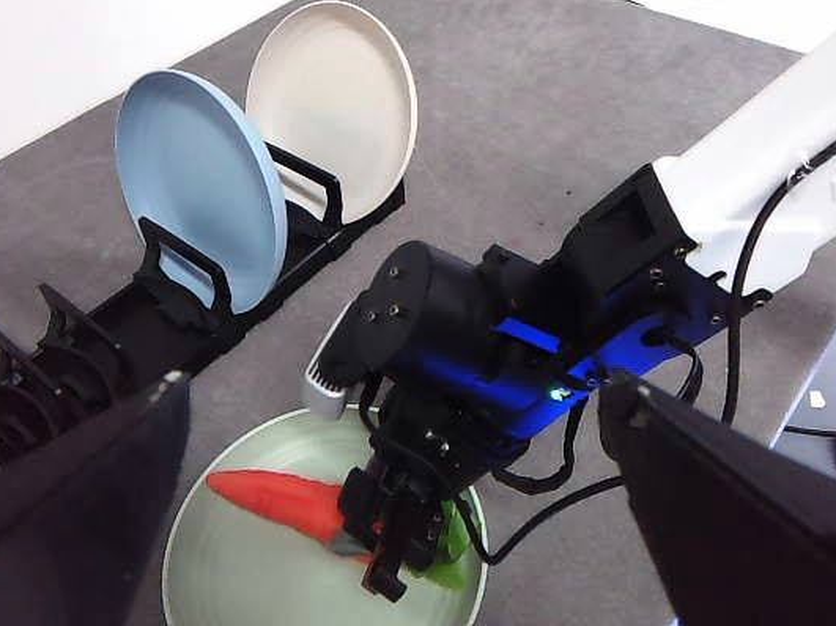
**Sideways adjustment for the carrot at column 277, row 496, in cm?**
Should be 7.7 cm to the left.

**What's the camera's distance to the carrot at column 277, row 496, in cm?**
About 46.0 cm from the camera.

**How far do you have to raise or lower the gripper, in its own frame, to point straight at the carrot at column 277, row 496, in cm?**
Move 23.8 cm down.

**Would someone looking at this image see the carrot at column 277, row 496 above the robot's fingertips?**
No.

